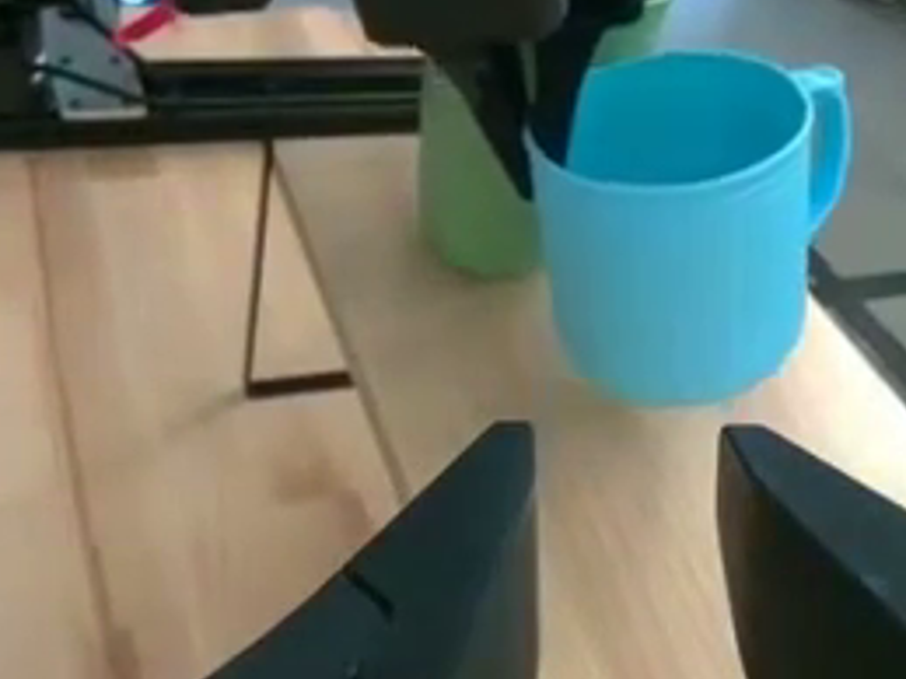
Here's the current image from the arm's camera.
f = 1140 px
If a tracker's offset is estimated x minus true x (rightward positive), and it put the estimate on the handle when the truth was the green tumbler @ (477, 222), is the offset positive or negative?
positive
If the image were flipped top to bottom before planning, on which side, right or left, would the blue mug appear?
right
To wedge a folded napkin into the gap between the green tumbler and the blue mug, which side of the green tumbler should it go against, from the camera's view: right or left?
right
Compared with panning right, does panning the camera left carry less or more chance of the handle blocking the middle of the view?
less
